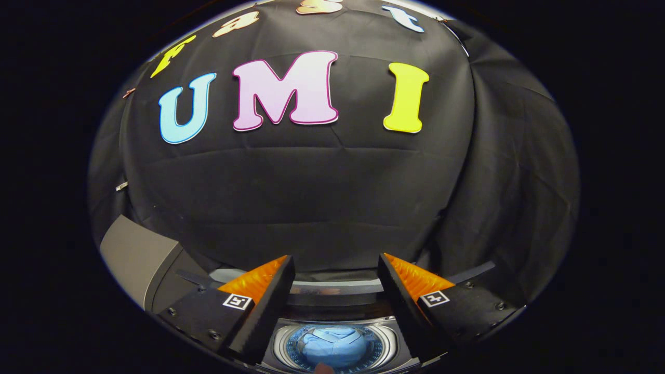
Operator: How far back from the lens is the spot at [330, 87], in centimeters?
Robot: 43.6 centimeters
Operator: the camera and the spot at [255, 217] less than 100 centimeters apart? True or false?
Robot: True
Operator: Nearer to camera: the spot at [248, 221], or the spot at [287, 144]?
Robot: The spot at [287, 144]
